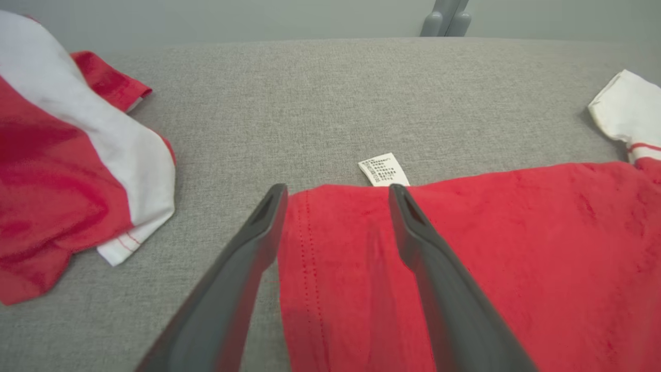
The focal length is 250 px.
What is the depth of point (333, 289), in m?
0.130
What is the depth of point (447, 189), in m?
0.164
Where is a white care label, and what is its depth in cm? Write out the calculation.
Position in the image: (383, 170)
Edges: (367, 179), (401, 167)
Span in the image = √((401 − 367)² + (179 − 167)²) = 36 px
True span ≈ 2.5 cm
Depth = focal length × true span ÷ span in the image = 250 × 2.5 ÷ 36 = 17.4 cm
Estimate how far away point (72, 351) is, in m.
0.115
